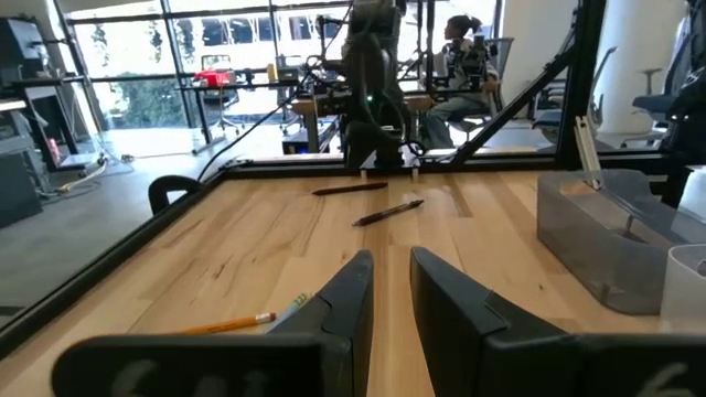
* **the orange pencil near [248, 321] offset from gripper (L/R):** 11.8cm to the left
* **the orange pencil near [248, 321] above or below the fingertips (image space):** below
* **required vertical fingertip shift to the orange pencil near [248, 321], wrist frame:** 17.7cm down
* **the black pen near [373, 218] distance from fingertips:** 45.0cm
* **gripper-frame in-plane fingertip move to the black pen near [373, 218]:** 1.4cm to the right, 15.9cm down
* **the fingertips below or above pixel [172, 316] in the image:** above
